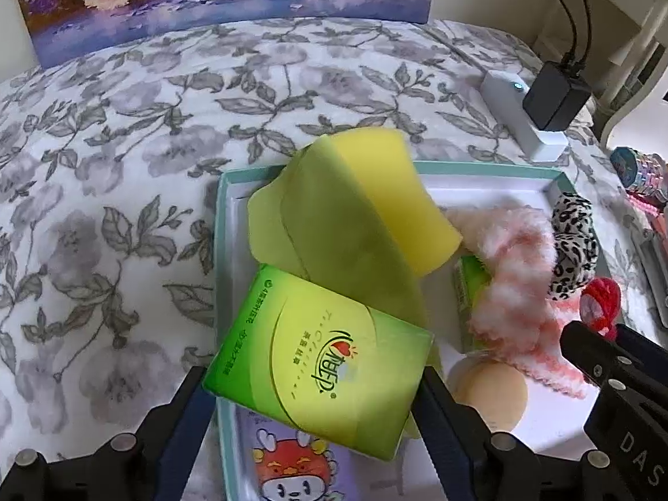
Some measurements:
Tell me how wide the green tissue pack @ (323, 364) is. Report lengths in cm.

6.2 centimetres

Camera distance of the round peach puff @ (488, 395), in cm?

18.7 centimetres

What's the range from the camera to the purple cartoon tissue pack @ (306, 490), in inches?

6.0 inches

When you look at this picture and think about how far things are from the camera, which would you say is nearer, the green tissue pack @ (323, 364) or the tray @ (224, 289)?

the green tissue pack

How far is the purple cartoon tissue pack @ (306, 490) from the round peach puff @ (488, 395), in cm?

12.0 centimetres

